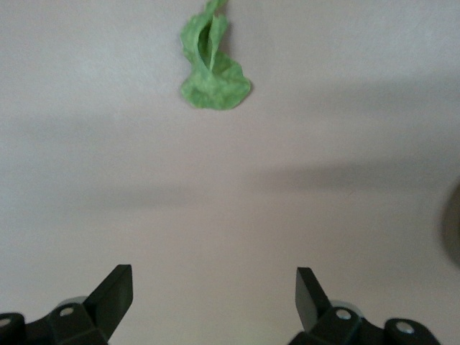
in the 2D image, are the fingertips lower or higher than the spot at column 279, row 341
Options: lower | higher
higher
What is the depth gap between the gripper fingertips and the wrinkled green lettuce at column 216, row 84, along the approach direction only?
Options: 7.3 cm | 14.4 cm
14.4 cm
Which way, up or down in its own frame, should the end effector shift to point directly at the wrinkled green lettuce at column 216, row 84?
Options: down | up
up
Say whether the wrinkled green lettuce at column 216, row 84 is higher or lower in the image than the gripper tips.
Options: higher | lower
higher
